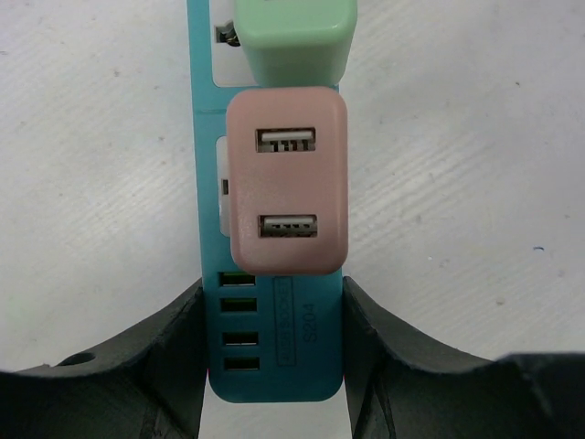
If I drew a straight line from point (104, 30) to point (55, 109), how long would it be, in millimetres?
approximately 38 millimetres

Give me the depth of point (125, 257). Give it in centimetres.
approximately 15.7 centimetres

